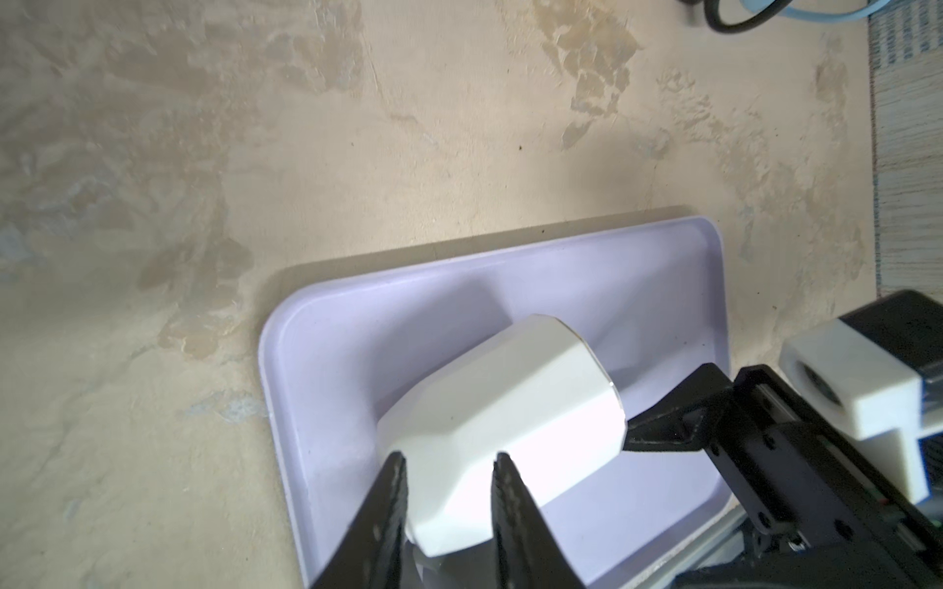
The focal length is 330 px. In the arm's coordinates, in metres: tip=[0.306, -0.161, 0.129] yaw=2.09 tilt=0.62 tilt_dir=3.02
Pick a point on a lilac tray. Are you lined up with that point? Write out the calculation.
Lilac tray: at (355, 338)
Spot straight below the gripper: (383, 379)
Gap right in the picture ≈ -0.016 m
Gap up in the picture ≈ 0.024 m
Picture right, in the arm's axes = (cos(yaw), sin(yaw)) = (cos(2.09), sin(2.09)) = (-0.496, 0.868)
Picture up, in the arm's axes = (-sin(yaw), cos(yaw)) = (-0.868, -0.496)
Move = gap right × picture right + gap up × picture up = -0.016 × (-0.496, 0.868) + 0.024 × (-0.868, -0.496) = (-0.013, -0.026) m
Goal = tip + move = (0.306, -0.161) + (-0.013, -0.026) = (0.293, -0.187) m
Length of the move = √((-0.013)² + (-0.026)²) = 0.029 m
Lined up (within 0.02 m)? 0.029 ≥ 0.02, so no
